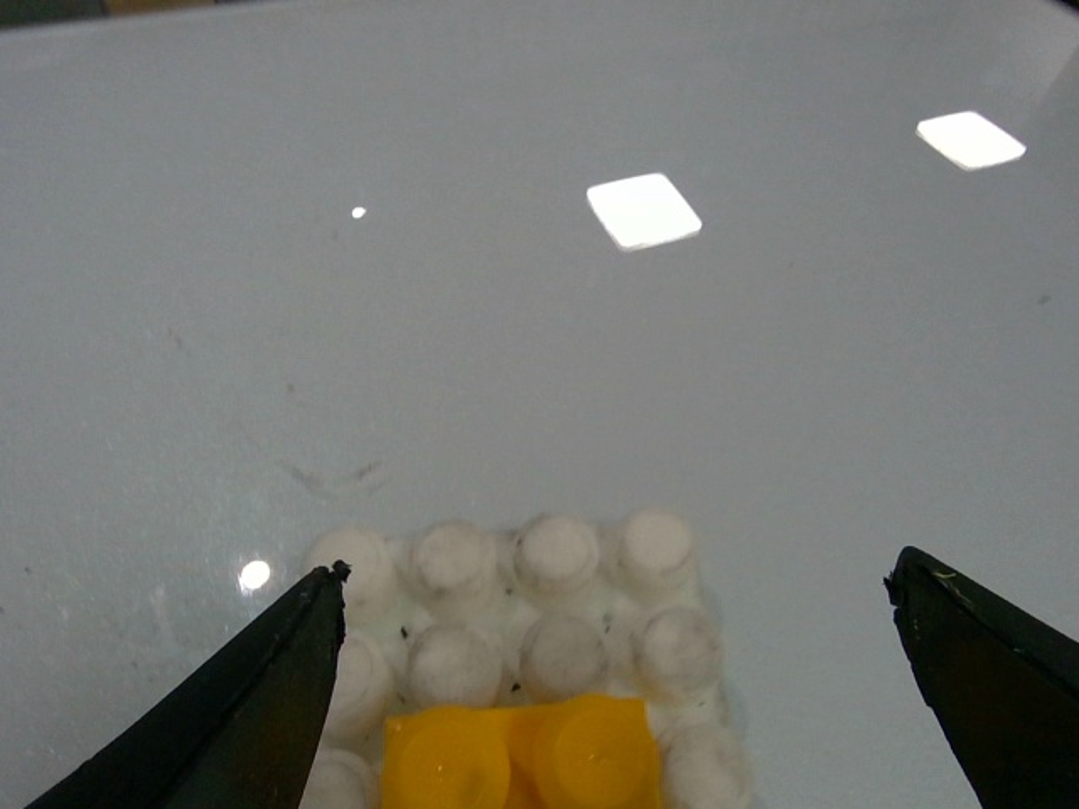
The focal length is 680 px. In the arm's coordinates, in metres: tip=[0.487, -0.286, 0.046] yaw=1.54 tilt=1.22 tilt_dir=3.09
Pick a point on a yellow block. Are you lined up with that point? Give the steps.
Yellow block: at (579, 754)
Going straight down, the gripper lands at: (552, 691)
Offset right in the picture ≈ 0.004 m
Offset up in the picture ≈ -0.015 m
Picture right, in the arm's axes = (cos(yaw), sin(yaw)) = (cos(1.54), sin(1.54)) = (0.031, 1.000)
Picture up, in the arm's axes = (-sin(yaw), cos(yaw)) = (-1.000, 0.031)
Move = offset right × picture right + offset up × picture up = 0.004 × (0.031, 1.000) + (-0.015) × (-1.000, 0.031) = (0.015, 0.004) m
Target = tip + move = (0.487, -0.286) + (0.015, 0.004) = (0.502, -0.282) m
Length of the move = √(0.015² + 0.004²) = 0.016 m
Lined up (within 0.02 m)? 0.016 < 0.02, so yes
